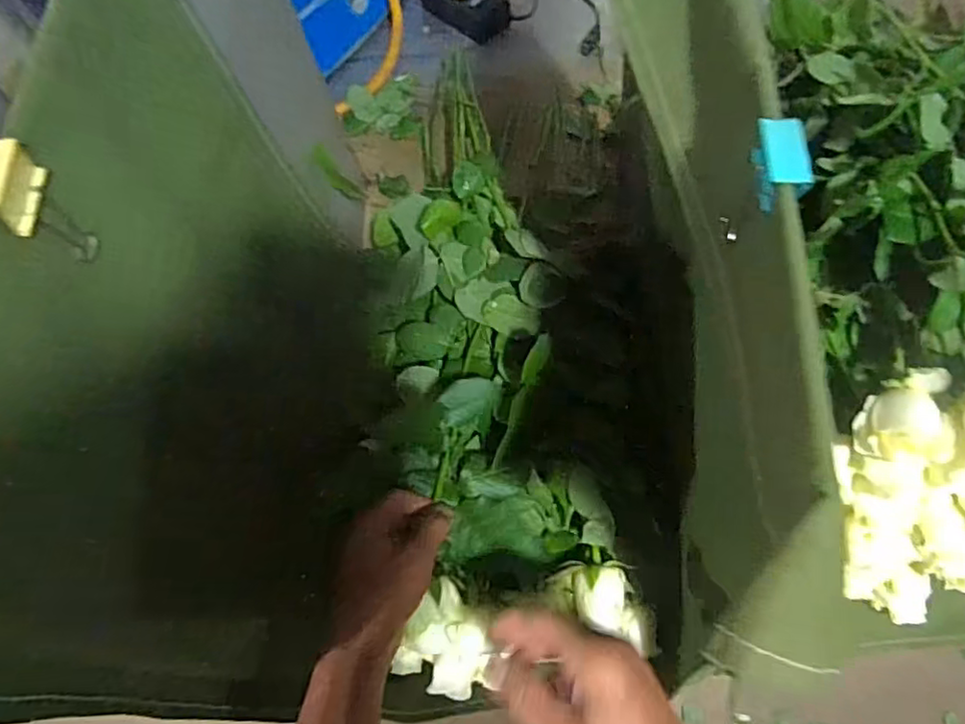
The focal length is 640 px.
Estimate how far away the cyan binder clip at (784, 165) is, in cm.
25.9
